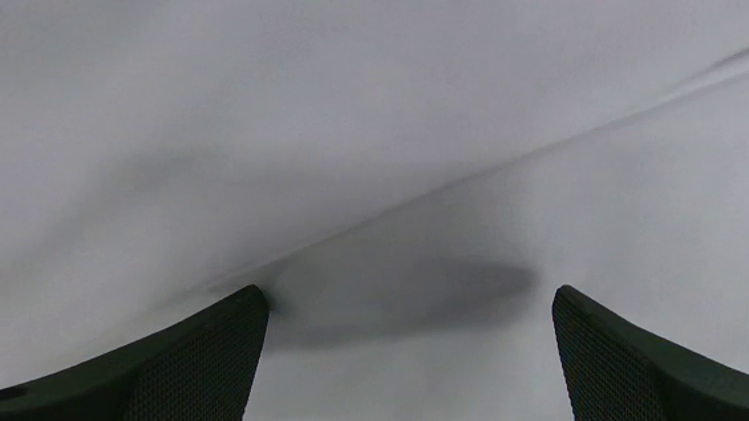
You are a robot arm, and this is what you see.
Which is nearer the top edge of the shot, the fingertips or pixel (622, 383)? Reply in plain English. The fingertips are closer to the top edge than pixel (622, 383).
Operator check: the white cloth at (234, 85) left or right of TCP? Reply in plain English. left
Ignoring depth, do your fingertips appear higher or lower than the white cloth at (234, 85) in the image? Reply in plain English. In the image, the fingertips appear lower than the white cloth at (234, 85).
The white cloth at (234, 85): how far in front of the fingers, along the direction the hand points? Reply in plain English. Looks like 29 millimeters.
